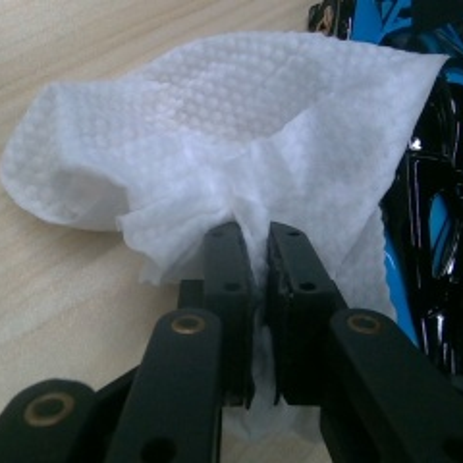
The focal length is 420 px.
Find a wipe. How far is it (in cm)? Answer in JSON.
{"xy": [249, 132], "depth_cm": 10.1}
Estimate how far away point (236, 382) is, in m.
0.072
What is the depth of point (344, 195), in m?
0.089
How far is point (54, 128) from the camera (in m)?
0.094
